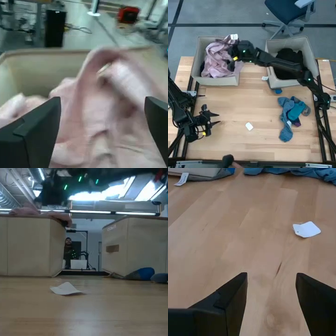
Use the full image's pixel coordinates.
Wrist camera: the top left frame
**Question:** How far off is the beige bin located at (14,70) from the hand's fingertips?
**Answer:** 0.246 m

